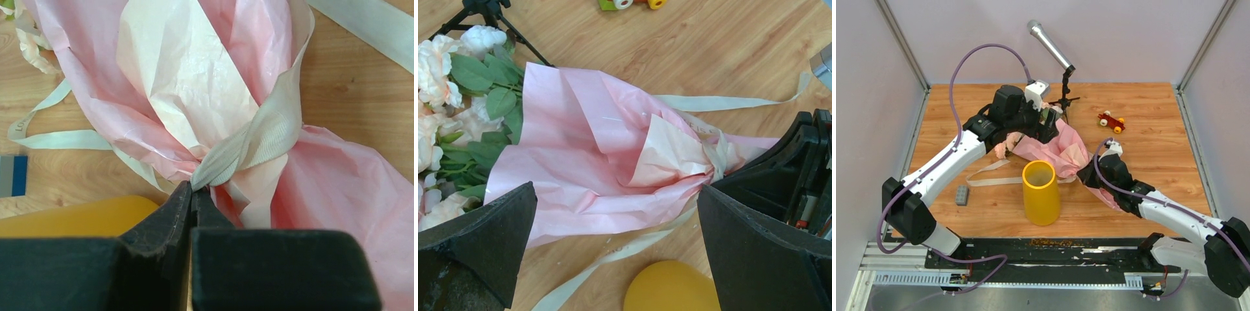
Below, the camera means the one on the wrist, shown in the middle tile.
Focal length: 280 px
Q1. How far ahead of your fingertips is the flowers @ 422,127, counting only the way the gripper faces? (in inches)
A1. 5.1 in

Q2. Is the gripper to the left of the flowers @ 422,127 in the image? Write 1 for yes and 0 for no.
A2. 0

